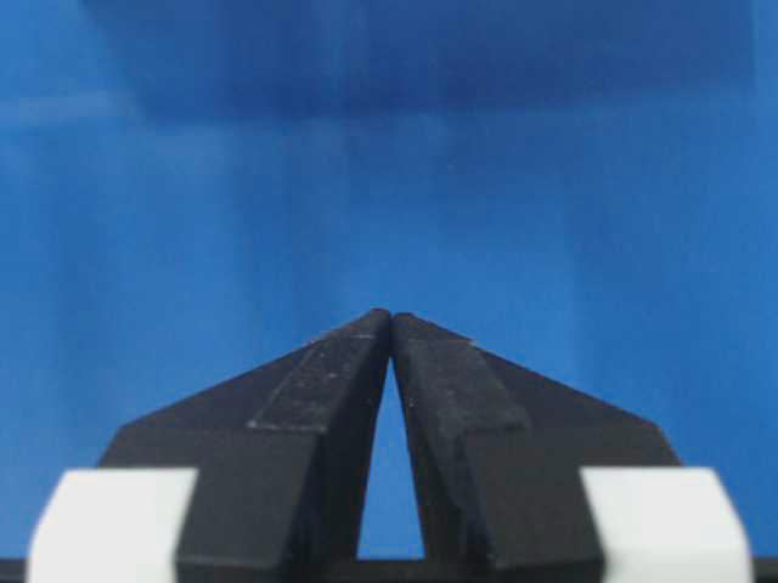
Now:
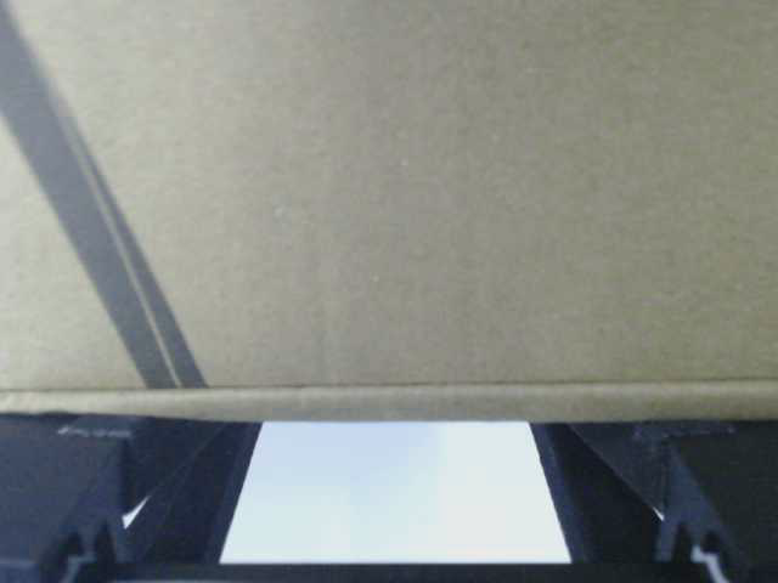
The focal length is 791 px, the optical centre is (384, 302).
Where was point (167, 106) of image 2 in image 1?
out of view
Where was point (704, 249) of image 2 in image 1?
out of view
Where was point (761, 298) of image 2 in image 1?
out of view
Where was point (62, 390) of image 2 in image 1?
out of view
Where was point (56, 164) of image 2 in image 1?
out of view
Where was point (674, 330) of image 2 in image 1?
out of view
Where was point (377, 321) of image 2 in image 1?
out of view
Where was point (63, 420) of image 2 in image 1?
out of view
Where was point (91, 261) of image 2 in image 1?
out of view
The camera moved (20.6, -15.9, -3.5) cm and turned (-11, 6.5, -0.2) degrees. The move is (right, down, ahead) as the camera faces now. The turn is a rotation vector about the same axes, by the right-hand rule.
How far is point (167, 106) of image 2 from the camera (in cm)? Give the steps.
Match in image 1: out of view, so can't triangulate
Estimated depth: about 8.3 cm
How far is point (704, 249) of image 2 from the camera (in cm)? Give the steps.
Match in image 1: out of view, so can't triangulate
Estimated depth: about 8.8 cm
